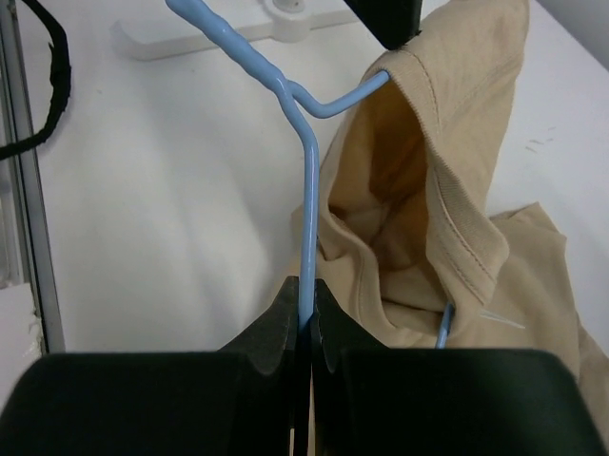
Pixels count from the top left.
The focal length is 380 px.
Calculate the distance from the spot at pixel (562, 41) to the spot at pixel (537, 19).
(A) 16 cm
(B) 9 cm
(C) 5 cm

(C)

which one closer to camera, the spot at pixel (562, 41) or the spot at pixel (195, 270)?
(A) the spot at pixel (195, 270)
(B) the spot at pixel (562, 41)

(A)

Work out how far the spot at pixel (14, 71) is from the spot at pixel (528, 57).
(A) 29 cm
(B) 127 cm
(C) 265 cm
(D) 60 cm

(D)

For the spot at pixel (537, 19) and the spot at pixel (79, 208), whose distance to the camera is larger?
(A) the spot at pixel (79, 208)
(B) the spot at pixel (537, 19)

(B)

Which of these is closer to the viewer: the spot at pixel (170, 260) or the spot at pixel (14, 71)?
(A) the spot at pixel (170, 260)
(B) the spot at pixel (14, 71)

(A)

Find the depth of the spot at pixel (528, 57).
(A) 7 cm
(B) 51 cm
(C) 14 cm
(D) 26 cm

(B)

